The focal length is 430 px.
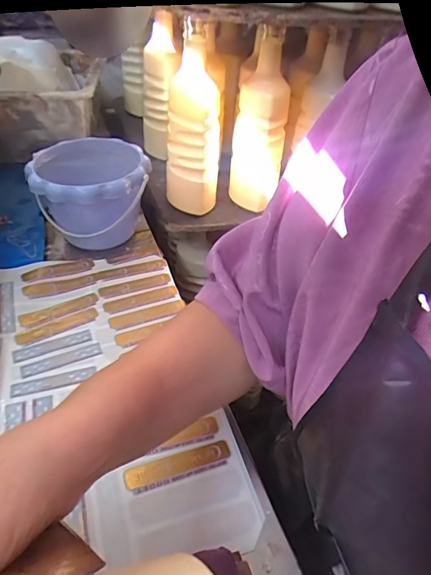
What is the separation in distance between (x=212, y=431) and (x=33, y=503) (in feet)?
0.75

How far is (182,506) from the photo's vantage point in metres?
0.36

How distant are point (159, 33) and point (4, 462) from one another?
2.548 feet

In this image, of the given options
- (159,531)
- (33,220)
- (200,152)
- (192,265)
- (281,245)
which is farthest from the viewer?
(192,265)

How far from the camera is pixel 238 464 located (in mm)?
384

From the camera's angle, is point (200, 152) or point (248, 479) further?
point (200, 152)

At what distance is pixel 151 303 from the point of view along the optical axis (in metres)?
0.55

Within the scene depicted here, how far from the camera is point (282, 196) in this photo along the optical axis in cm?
30.5

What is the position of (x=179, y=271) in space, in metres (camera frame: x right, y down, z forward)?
(-0.067, -0.029, 0.795)

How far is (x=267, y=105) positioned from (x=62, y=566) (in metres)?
0.55

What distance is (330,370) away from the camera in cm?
27.4

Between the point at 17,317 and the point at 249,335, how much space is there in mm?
318

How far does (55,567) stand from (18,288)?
1.377ft

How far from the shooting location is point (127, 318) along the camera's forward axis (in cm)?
52.5

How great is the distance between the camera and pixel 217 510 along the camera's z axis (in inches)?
14.01

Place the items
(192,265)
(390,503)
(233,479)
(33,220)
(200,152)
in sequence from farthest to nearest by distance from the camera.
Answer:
(192,265) → (33,220) → (200,152) → (233,479) → (390,503)

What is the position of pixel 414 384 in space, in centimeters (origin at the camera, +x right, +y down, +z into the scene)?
(10.1, 4.9, 21.7)

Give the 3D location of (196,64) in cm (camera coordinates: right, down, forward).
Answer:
(-2.5, -29.2, 56.2)

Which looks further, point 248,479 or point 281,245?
point 248,479

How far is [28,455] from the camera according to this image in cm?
20.3

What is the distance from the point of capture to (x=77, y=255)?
2.042ft

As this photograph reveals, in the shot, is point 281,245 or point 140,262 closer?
point 281,245

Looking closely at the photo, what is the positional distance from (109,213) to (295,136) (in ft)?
1.03
